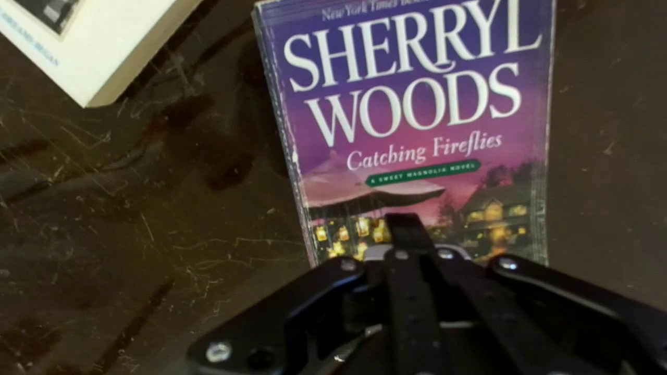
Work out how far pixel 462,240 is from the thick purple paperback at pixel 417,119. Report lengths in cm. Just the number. 5.8
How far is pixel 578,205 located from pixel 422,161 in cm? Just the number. 9.6
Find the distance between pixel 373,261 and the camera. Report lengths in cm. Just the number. 13.4
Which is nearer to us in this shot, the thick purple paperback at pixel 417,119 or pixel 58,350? thick purple paperback at pixel 417,119
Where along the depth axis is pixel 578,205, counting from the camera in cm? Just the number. 19.2
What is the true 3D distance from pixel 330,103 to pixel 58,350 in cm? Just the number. 22.1
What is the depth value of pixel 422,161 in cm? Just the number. 15.6
